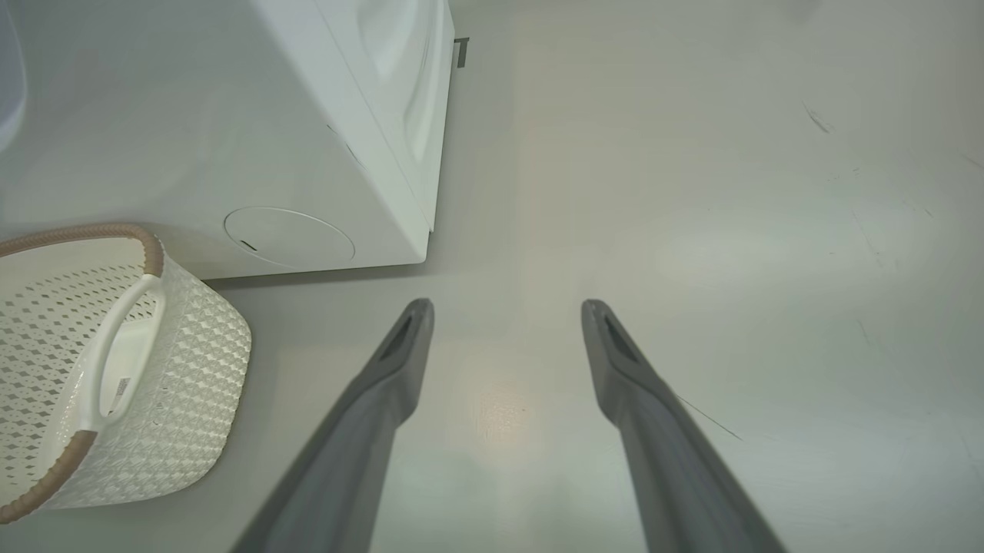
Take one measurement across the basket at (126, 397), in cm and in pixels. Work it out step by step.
Physical span ≈ 23.2 cm
Endpoints: (126, 225), (126, 501)
Span in the image = 501 - 225 = 276 px
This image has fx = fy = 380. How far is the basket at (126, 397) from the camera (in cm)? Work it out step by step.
Depth = focal length · physical span / span in the image = 380 · 23.2 / 276 = 31.9 cm
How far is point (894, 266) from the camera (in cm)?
36.1
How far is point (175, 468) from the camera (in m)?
0.314
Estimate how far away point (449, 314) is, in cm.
41.0
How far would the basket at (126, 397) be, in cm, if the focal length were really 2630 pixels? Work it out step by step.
Depth = focal length · physical span / span in the image = 2630 · 23.2 / 276 = 221.1 cm
